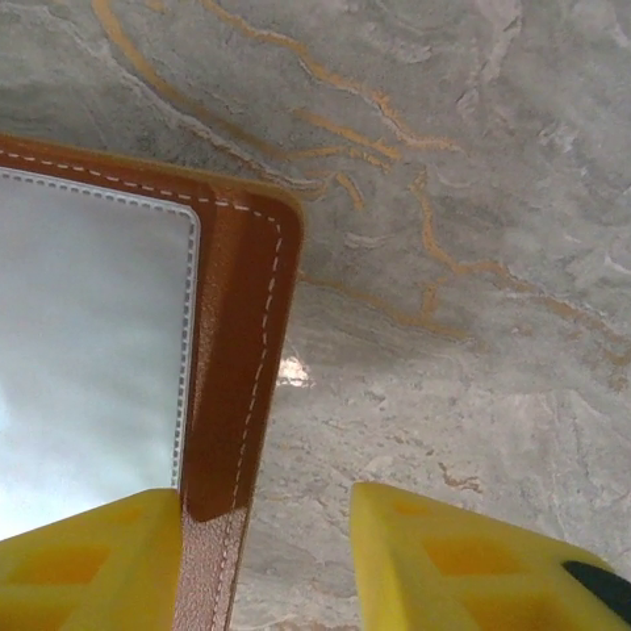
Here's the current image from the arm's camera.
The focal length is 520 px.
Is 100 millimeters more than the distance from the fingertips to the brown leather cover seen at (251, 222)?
yes
